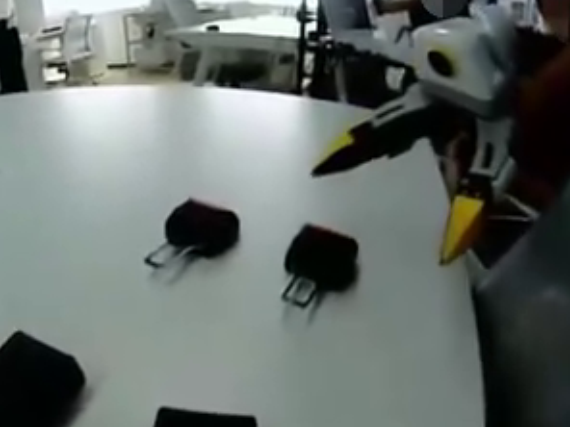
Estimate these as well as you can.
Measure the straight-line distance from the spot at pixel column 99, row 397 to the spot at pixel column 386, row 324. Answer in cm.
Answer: Measured in 3D, the distance from the spot at pixel column 99, row 397 to the spot at pixel column 386, row 324 is 19.5 centimetres.
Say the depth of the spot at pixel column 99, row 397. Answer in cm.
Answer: The spot at pixel column 99, row 397 sits 19.4 centimetres from the camera.
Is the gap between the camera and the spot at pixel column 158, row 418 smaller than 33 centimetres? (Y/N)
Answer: Y
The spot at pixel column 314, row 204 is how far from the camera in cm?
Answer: The photo places the spot at pixel column 314, row 204 at a depth of 40.1 centimetres.
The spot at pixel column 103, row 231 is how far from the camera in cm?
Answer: The distance from the camera to the spot at pixel column 103, row 231 comes out to 33.1 centimetres.
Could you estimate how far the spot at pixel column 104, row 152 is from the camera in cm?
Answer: The scene depth at the spot at pixel column 104, row 152 is 48.1 centimetres.
